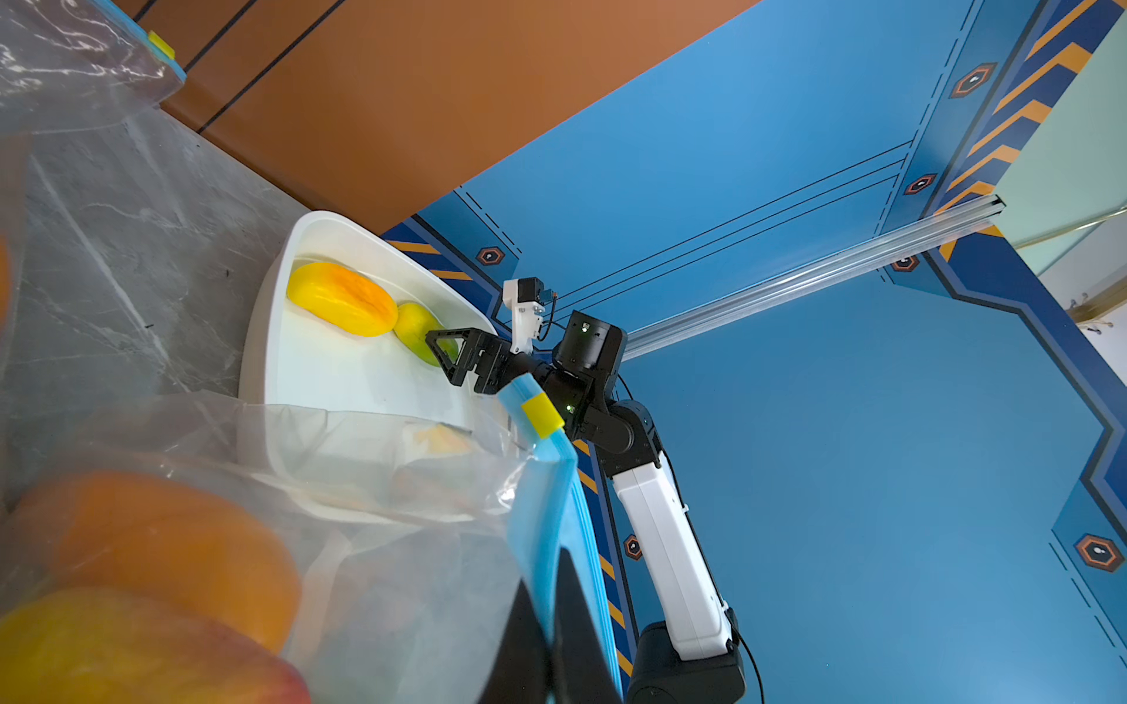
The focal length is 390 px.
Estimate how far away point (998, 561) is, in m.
0.606
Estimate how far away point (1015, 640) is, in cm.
57.4
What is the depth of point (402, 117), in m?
0.426
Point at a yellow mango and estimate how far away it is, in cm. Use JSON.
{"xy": [346, 299], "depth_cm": 41.5}
